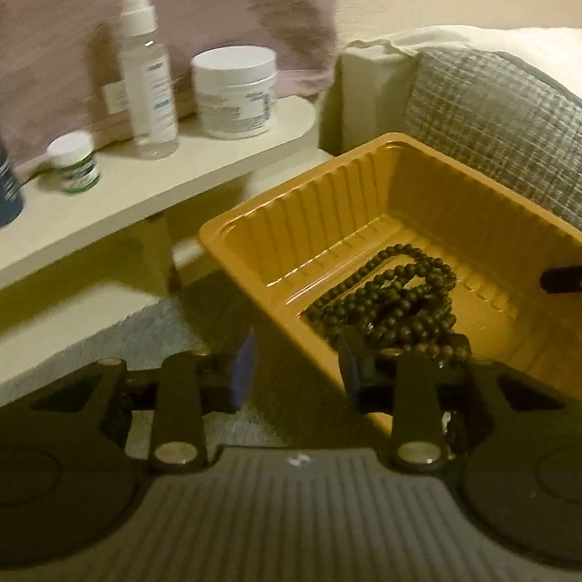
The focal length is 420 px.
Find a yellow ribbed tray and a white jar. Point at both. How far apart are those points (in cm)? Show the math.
Yellow ribbed tray: pixel (310, 221), depth ≈ 31.6 cm
White jar: pixel (234, 93), depth ≈ 27.3 cm
Offset in the image plane ≈ 10.2 cm
Depth offset = 31.6 - 27.3 = 4.3 cm
Distance = √(offset in the image plane² + depth offset²) = √(10.2² + 4.3²) = 11.1 cm
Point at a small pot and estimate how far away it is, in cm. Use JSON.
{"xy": [73, 162], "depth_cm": 23.4}
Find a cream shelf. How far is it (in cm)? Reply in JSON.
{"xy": [98, 199], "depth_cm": 24.4}
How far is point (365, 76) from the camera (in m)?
0.440
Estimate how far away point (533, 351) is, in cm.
25.8
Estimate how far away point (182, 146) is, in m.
0.291
